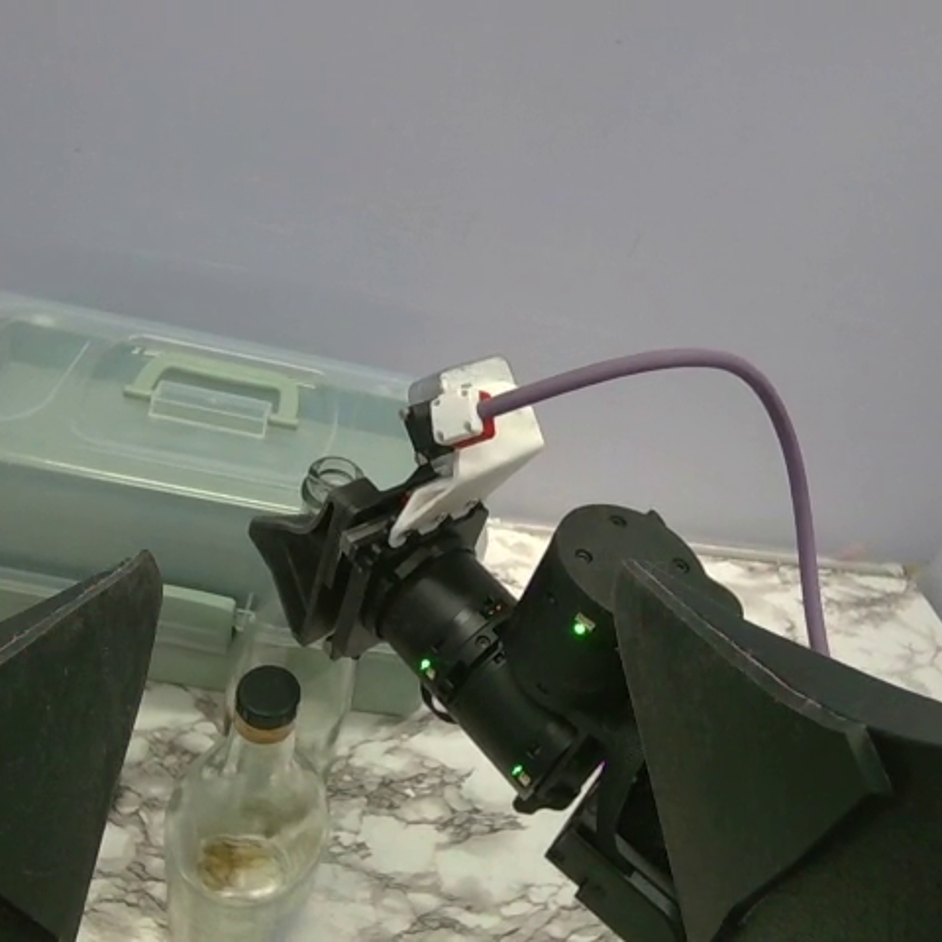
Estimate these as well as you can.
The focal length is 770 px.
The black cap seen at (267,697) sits 33.6cm from the camera.
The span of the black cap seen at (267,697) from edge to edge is 2.7cm.
